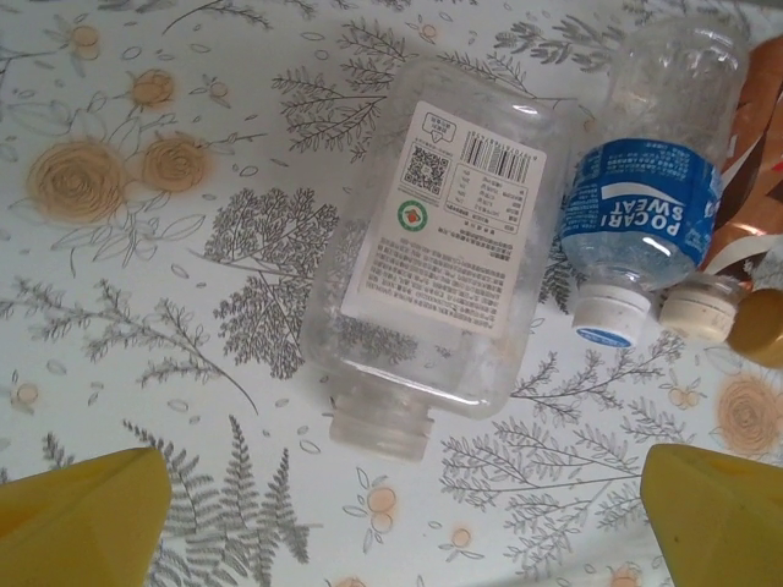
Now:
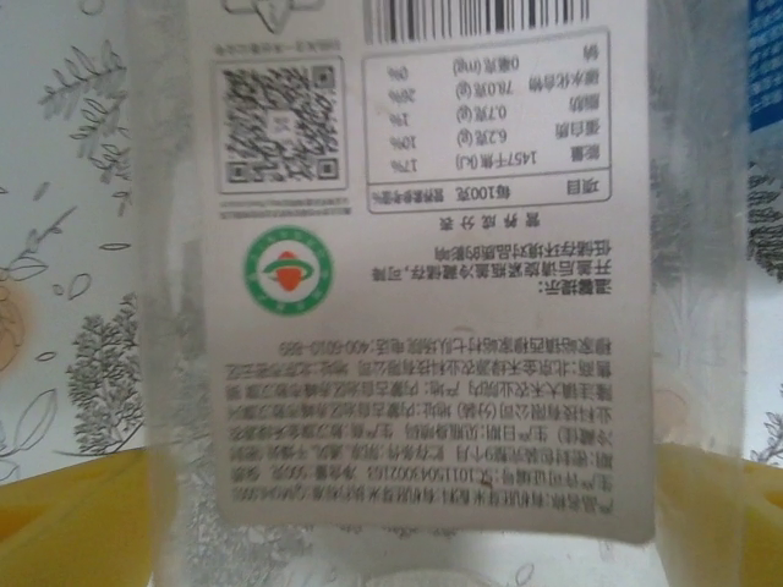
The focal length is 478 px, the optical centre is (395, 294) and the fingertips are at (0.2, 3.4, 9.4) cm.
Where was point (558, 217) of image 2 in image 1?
[500, 234]
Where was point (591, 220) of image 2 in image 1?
[509, 238]
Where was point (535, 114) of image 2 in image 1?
[502, 202]
